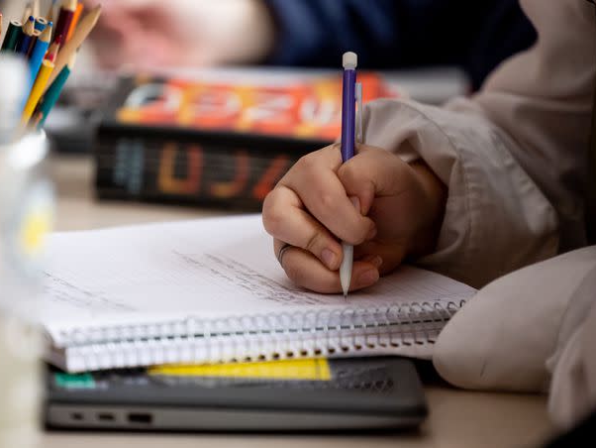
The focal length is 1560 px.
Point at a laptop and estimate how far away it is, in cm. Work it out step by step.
Location: (241, 395)
Opposite edges: (45, 404), (422, 392)
Size in the image = √((422 - 45)² + (404 - 392)²) = 377 px
Physical size ≈ 17.8 cm
Depth = focal length · physical size / size in the image = 1560 · 17.8 / 377 = 73.7 cm
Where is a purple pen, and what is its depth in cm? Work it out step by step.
Location: (347, 149)
Opposite edges: (346, 295), (349, 52)
Size in the image = √((349 - 346)² + (295 - 52)²) = 243 px
Physical size ≈ 12.9 cm
Depth = focal length · physical size / size in the image = 1560 · 12.9 / 243 = 82.8 cm
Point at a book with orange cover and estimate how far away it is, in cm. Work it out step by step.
Location: (217, 134)
Opposite edges: (95, 158), (395, 95)
Size in the image = √((395 - 95)² + (158 - 95)²) = 307 px
Physical size ≈ 21.3 cm
Depth = focal length · physical size / size in the image = 1560 · 21.3 / 307 = 108.2 cm
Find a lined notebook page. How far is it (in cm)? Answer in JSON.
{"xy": [193, 275], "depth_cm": 84.6}
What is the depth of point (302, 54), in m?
1.478
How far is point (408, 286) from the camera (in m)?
0.853
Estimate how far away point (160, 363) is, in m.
0.758
